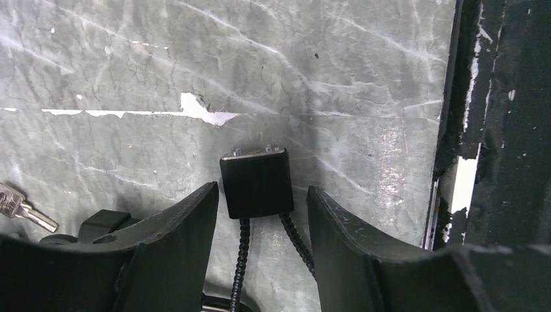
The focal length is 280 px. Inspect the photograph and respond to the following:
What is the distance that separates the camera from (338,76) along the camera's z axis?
5.51 inches

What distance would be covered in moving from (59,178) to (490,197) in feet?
0.796

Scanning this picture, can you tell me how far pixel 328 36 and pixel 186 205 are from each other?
103 millimetres

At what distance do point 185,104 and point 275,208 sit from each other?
7.3 centimetres

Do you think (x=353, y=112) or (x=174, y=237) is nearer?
(x=174, y=237)

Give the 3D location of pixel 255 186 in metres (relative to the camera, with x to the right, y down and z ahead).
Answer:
(-0.009, 0.014, 0.136)

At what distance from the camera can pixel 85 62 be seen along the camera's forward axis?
0.152m

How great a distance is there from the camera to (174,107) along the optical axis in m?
0.152

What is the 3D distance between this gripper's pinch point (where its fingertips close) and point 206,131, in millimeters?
44

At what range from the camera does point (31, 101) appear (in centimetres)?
16.0

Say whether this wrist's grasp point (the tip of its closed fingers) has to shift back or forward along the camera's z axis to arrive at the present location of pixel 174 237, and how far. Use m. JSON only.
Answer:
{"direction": "back", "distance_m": 0.064}

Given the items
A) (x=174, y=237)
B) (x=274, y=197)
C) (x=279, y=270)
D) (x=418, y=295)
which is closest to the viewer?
(x=418, y=295)

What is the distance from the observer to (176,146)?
0.156 meters

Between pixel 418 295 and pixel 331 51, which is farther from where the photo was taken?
pixel 331 51

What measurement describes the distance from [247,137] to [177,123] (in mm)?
40

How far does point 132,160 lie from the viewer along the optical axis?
160mm

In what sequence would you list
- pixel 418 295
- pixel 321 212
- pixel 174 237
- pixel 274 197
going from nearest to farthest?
pixel 418 295
pixel 174 237
pixel 321 212
pixel 274 197

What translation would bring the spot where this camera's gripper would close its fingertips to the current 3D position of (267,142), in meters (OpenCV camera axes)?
(0.002, -0.025, 0.001)

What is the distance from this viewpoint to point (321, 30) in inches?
5.37

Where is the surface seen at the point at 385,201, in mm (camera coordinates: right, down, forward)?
(59, 23, 150)

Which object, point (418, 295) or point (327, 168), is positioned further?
point (327, 168)

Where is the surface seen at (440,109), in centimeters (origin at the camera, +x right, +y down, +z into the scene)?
(8.2, -2.4, 13.8)

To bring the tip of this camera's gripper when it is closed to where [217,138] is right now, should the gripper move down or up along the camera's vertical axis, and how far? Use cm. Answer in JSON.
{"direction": "up", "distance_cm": 2.8}

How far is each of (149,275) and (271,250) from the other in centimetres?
10.1

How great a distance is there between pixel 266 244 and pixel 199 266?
0.054 meters

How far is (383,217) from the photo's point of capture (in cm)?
15.2

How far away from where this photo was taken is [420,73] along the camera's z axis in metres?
0.136
